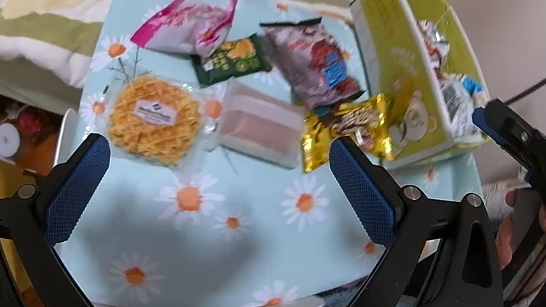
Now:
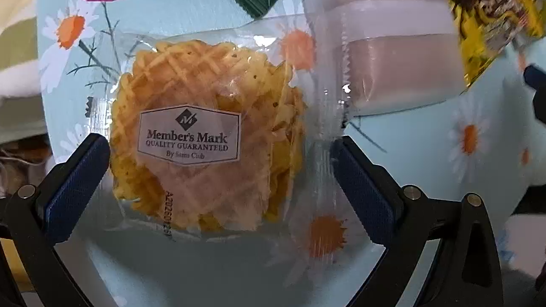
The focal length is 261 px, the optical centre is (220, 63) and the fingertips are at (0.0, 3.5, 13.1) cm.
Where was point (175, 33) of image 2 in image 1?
[162, 76]
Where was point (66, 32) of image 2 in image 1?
[114, 49]
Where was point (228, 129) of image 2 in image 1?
[172, 115]
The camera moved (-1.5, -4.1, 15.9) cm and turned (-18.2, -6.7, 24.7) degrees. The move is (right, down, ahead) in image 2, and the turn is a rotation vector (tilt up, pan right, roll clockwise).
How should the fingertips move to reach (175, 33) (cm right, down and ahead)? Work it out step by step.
Same point in image 1: (162, 76)
Lens distortion: too large to triangulate
Estimated depth ≈ 14.0 cm
Right of the camera = (x - centre x) · depth / focal length = (175 - 220) · 14.0 / 261 = -2.4 cm
Down from the camera = (y - centre y) · depth / focal length = (33 - 63) · 14.0 / 261 = -1.6 cm
Offset = (right, down, depth) - fingertips = (-2.4, -1.6, 14.0) - (0.0, 3.5, 13.1) = (-2.4, -5.1, 0.9) cm
Is that point where the fingertips would close? no
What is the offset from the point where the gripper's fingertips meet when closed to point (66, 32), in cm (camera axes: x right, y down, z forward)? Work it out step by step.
Same point in image 1: (114, 49)
Lens distortion: too large to triangulate
Estimated depth ≈ 13.9 cm
Right of the camera ≈ -9.5 cm
Down from the camera ≈ -1.9 cm
Offset = (right, down, depth) - fingertips = (-9.5, -1.9, 13.9) - (0.0, 3.5, 13.1) = (-9.5, -5.4, 0.8) cm
Is that point where the fingertips would close? no
